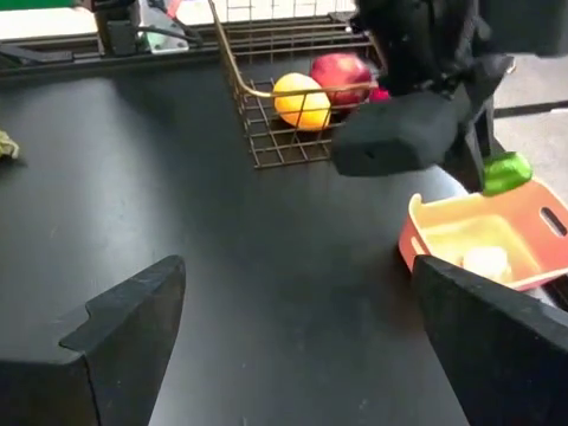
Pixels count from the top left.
From this vantage point, how far off is the spot at pixel x=175, y=391 in centimeters? Reply in plain English. Looks like 28.5 cm.
Calculate the distance from the spot at pixel x=546, y=346 to the spot at pixel x=91, y=333. In centimeters, please. Reply in plain English. Around 7.5 cm, point to point.
Identify whichever of the spot at pixel x=60, y=330 and the spot at pixel x=307, y=223 lies farther from the camera. Reply in plain English. I'd go with the spot at pixel x=307, y=223.
Depth reading at the spot at pixel x=559, y=23 in centimeters? Reply in plain English. Its depth is about 18.6 cm.
ok so the spot at pixel x=546, y=346 and the spot at pixel x=184, y=360, which one is further away from the camera in this shot
Reply in plain English. The spot at pixel x=184, y=360 sits farther back.
So is the spot at pixel x=91, y=333 further from the camera than 13 cm, would you say? True or false? False.
How long would a straight line from the spot at pixel x=184, y=360 to the spot at pixel x=559, y=23 be in centimeters? Reply in plain English. It's about 31.5 cm.
